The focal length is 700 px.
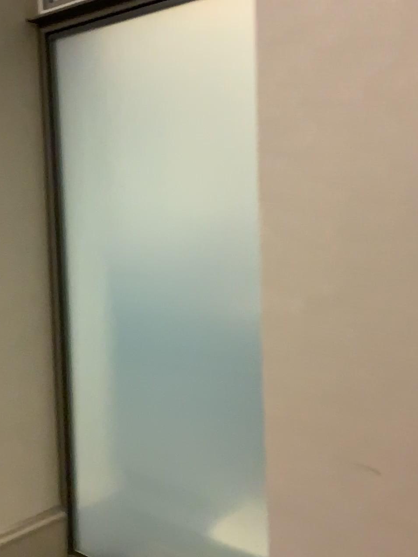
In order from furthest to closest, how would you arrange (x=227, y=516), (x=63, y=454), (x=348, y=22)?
1. (x=63, y=454)
2. (x=227, y=516)
3. (x=348, y=22)

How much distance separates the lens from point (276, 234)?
5.46ft

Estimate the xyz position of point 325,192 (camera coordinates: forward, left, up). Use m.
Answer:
(1.57, -0.26, 0.19)

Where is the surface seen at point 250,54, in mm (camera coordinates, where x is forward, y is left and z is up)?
(2034, -122, 659)

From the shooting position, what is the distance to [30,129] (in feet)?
8.65

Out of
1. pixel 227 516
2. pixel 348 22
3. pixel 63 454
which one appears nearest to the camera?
pixel 348 22

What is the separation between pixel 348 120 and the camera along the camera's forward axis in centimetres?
152

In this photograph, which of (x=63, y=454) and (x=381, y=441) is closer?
(x=381, y=441)

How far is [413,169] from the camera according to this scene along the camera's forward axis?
1441 millimetres

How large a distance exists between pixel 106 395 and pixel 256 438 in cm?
66

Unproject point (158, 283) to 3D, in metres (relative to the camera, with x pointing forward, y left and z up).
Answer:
(2.40, 0.17, -0.02)

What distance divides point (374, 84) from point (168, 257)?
3.49 ft

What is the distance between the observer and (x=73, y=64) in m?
2.55

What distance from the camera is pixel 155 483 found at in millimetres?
2497

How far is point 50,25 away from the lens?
8.44ft

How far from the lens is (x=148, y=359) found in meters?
2.47

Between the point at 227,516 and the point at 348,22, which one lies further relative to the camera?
the point at 227,516

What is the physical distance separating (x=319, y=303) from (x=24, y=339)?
57.4 inches

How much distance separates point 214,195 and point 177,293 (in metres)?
0.37

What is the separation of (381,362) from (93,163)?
141 centimetres

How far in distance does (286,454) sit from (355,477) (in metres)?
0.18

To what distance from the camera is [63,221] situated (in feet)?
8.87
